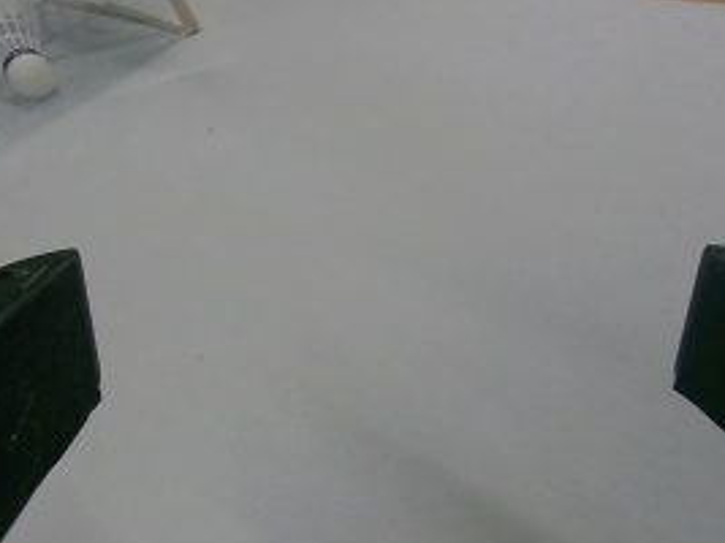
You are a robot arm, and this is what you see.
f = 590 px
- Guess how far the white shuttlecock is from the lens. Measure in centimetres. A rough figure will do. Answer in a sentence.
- The white shuttlecock is at a depth of 36 cm.
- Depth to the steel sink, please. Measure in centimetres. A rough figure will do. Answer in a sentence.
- This photo doesn't show any steel sink.
